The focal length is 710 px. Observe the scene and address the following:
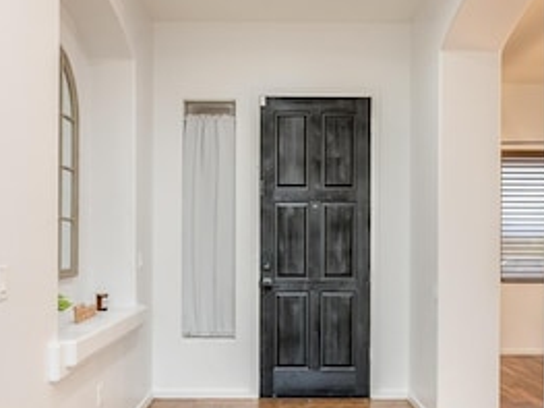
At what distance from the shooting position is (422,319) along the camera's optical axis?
16.6 ft

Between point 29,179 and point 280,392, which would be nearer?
point 29,179

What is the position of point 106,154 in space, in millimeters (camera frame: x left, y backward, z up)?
(1152, -5016, 340)

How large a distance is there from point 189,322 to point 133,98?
182 cm

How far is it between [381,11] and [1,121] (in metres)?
3.57

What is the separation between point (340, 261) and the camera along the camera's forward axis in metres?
5.56

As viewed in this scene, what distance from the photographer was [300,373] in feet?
18.1

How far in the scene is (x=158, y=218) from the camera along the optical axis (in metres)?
5.72

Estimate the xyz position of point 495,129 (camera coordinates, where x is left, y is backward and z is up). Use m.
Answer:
(-1.46, -4.62, 0.48)

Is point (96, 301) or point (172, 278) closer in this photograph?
point (96, 301)

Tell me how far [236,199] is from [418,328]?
1.75 m

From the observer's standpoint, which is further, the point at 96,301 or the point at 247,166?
the point at 247,166

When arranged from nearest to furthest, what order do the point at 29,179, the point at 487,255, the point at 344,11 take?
the point at 29,179 < the point at 487,255 < the point at 344,11

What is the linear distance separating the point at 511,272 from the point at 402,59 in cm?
326

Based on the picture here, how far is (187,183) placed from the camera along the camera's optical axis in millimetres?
5739

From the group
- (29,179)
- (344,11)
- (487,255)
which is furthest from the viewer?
(344,11)

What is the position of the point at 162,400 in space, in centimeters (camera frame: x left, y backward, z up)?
(85, -548, -154)

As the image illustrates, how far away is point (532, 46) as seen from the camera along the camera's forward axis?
21.2 feet

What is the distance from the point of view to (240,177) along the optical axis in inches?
225

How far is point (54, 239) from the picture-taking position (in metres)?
3.14

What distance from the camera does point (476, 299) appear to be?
455 cm

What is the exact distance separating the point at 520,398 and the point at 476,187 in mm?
2059

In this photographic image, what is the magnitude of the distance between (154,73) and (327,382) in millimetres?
2805
